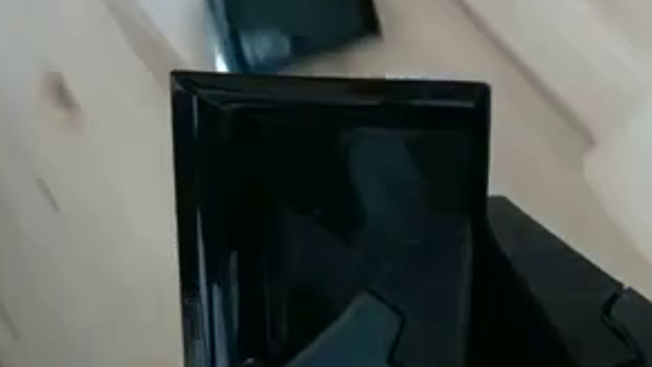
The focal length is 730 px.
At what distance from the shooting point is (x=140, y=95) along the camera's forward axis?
304 mm

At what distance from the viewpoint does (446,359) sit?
0.063 m

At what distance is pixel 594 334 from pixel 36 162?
288 millimetres

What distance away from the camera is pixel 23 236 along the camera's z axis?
1.030 feet

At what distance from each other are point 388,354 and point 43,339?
0.273 metres

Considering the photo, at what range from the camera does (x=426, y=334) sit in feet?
0.220

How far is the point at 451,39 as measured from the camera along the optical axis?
267 millimetres

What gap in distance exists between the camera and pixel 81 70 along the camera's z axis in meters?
0.313

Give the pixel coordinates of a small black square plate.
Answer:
[328, 233]

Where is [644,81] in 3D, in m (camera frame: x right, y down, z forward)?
(0.113, -0.036, 0.245)

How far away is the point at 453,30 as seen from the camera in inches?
10.53

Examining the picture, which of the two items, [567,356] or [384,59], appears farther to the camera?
[384,59]

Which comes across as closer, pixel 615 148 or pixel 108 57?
pixel 615 148

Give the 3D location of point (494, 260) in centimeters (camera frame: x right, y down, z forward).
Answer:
(2.1, 0.9, 8.8)

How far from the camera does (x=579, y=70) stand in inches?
9.92

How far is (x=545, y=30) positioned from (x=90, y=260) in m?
0.198

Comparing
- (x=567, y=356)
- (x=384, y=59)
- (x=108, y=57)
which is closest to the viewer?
(x=567, y=356)

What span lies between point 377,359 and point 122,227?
25.2 cm
